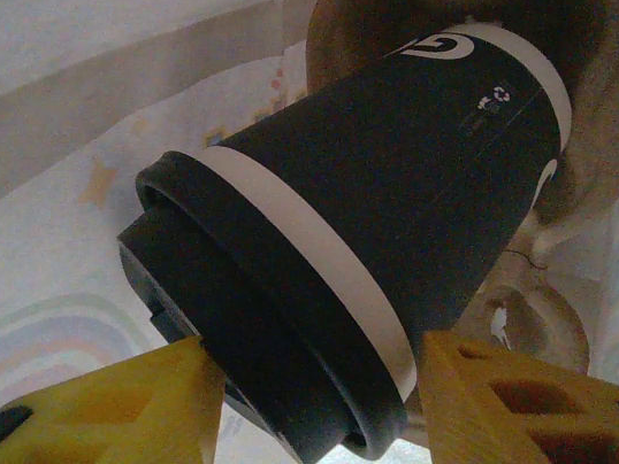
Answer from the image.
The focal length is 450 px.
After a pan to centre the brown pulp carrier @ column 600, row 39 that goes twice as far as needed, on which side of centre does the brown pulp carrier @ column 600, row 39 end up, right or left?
Left.
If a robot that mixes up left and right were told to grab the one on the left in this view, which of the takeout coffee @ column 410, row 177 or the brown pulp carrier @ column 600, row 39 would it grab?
The brown pulp carrier.
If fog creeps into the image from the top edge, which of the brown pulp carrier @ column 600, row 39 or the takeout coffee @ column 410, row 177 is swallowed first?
The brown pulp carrier.
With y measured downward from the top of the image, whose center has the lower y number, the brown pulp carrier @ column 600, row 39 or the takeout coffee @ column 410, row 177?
The brown pulp carrier.
